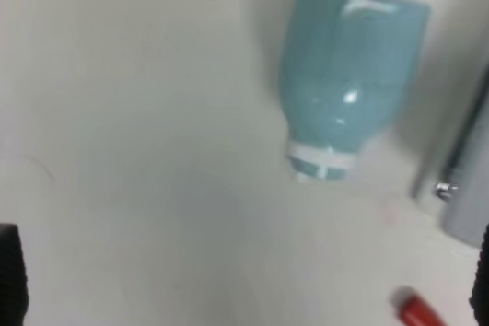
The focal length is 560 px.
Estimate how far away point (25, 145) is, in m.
0.355
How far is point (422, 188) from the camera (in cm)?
30.4
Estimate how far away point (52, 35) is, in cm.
33.9
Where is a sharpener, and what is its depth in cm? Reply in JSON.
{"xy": [347, 74], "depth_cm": 22.0}
